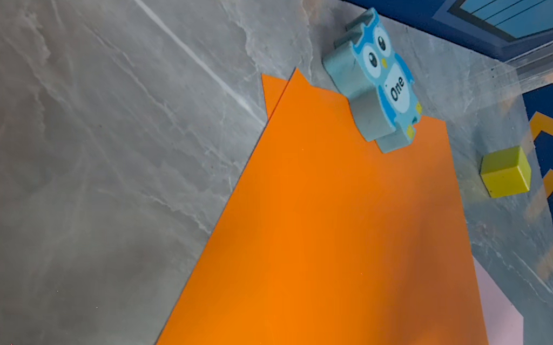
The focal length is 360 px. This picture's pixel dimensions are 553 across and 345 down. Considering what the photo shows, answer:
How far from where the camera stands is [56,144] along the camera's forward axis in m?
0.104

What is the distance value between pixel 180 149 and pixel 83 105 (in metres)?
0.036

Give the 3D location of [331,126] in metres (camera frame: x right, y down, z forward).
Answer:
(0.029, -0.022, 0.209)

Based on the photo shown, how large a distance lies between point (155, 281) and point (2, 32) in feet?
0.272

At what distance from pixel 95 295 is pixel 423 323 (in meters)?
0.206

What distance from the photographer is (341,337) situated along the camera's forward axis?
0.175 m

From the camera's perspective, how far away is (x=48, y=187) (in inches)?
3.90

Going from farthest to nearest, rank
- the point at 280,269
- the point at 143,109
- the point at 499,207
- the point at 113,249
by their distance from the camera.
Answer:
the point at 499,207 → the point at 280,269 → the point at 143,109 → the point at 113,249

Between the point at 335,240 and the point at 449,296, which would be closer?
the point at 335,240

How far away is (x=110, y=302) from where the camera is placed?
103mm

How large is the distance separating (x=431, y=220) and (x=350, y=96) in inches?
4.36

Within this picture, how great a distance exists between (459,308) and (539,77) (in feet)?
1.469

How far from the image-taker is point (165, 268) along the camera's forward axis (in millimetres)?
119

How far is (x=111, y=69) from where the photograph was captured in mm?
123

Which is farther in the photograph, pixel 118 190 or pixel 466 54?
pixel 466 54

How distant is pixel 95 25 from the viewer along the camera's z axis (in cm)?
12.3

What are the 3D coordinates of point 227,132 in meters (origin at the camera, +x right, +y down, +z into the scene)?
(-0.022, -0.015, 0.154)

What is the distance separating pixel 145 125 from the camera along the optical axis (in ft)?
0.416

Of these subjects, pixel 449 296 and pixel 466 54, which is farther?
pixel 466 54

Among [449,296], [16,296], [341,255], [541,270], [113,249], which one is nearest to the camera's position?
[16,296]

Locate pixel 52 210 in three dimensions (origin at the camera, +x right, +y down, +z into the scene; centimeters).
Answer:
(-6.5, 1.0, 9.8)

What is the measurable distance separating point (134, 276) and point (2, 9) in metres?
0.083

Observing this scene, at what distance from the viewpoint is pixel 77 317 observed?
9.5 cm
